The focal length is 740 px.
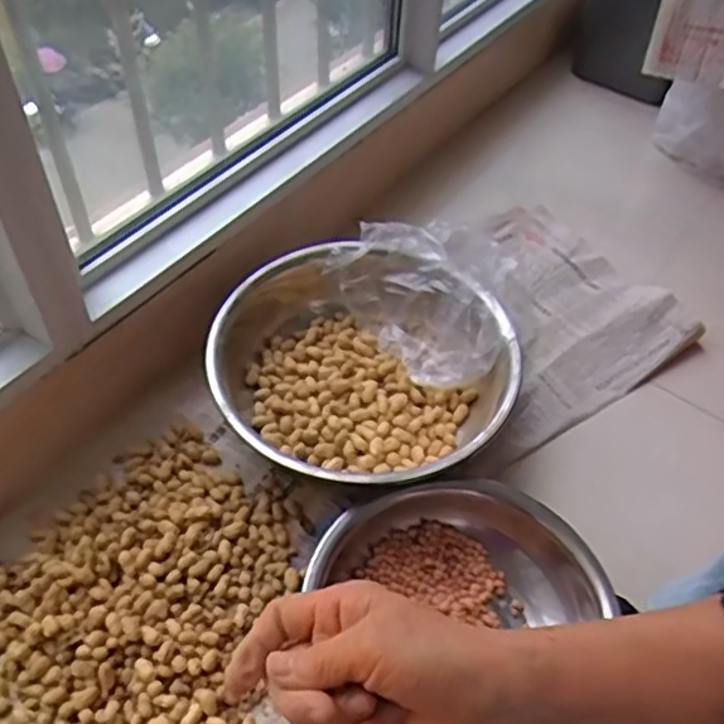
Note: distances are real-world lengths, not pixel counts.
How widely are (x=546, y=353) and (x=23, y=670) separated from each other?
0.768 meters

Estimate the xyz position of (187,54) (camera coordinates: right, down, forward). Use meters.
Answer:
(-0.226, -0.398, 0.956)

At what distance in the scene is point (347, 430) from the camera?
0.940 m

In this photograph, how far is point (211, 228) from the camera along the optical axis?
979mm

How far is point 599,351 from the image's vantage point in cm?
106.6

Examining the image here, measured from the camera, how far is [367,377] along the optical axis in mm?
988

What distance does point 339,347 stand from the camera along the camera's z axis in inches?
40.95

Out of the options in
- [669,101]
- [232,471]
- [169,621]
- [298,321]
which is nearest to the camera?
[169,621]

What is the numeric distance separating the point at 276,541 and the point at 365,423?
188 millimetres

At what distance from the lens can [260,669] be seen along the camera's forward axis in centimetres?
34.3

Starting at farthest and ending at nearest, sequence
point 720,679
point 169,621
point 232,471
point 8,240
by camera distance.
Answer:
point 232,471, point 169,621, point 8,240, point 720,679

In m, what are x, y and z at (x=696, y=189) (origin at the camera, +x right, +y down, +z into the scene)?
(0.643, -0.331, 1.417)

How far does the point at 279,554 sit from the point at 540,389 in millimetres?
424

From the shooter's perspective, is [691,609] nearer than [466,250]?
Yes

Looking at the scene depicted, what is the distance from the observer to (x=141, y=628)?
766 millimetres

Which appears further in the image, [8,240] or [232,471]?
[232,471]

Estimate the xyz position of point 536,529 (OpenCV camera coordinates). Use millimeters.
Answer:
(195, 186, 822)

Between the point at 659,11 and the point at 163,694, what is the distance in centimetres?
132.7

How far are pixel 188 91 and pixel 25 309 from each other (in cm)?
40.2

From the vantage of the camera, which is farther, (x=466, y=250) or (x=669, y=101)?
(x=669, y=101)

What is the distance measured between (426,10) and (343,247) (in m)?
0.397

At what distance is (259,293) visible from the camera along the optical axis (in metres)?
1.019

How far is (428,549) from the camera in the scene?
2.813 feet
